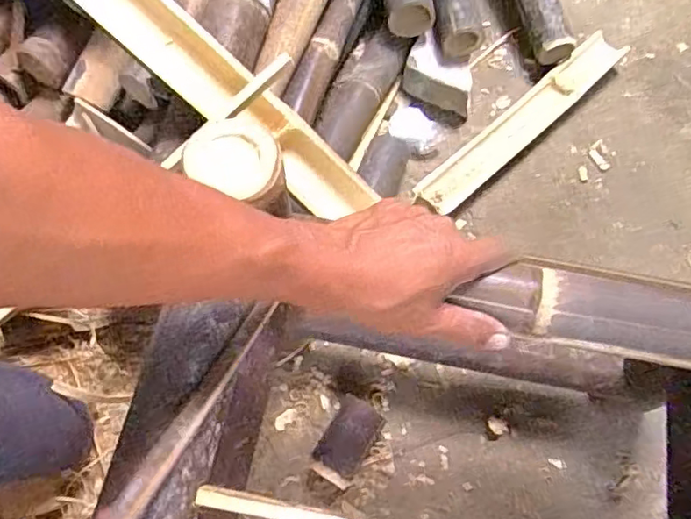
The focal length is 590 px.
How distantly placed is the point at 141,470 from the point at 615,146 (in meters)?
0.851

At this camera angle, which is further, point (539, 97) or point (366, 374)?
point (539, 97)

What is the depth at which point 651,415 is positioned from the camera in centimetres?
77.7

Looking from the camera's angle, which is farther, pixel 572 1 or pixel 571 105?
pixel 572 1

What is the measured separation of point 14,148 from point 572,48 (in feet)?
3.044

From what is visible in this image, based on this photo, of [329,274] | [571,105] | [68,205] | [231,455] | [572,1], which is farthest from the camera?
[572,1]

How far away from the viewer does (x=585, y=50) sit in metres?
0.956

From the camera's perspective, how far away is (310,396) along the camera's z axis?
812 mm

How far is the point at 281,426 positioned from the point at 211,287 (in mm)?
518

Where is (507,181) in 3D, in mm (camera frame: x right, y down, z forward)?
(250, -120, 914)

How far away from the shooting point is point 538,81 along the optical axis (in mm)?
964

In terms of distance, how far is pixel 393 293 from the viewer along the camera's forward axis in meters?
0.378

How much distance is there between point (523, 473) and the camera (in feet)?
2.526

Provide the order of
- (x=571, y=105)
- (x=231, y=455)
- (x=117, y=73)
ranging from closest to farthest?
(x=231, y=455), (x=117, y=73), (x=571, y=105)

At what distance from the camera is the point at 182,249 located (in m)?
0.296

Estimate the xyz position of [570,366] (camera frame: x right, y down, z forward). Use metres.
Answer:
(0.264, 0.125, 0.694)

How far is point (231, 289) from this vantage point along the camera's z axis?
1.102 feet

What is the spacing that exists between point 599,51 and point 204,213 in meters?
0.862

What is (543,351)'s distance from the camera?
2.285ft

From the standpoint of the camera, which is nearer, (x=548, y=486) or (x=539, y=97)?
(x=548, y=486)

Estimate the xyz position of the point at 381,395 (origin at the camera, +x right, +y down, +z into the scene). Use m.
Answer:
(0.048, 0.186, 0.806)

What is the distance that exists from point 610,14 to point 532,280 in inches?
31.90

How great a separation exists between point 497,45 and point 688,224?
0.414 meters
